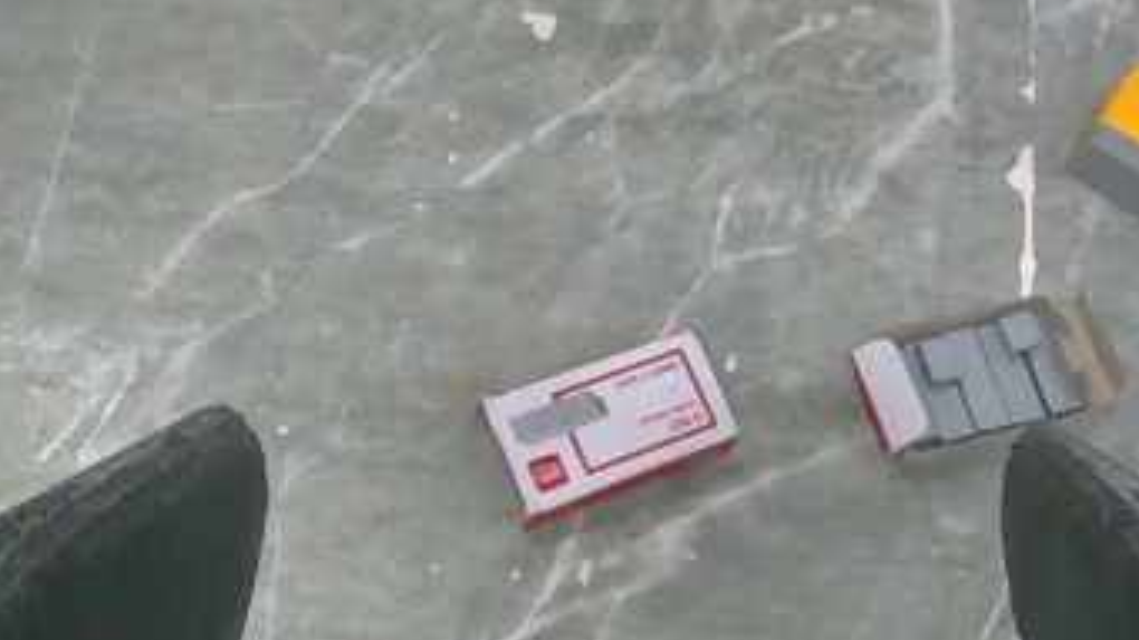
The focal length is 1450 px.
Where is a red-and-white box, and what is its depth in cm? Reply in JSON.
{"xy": [611, 427], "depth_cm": 42.3}
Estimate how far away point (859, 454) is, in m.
0.455
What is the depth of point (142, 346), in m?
0.418
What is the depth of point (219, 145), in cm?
45.0
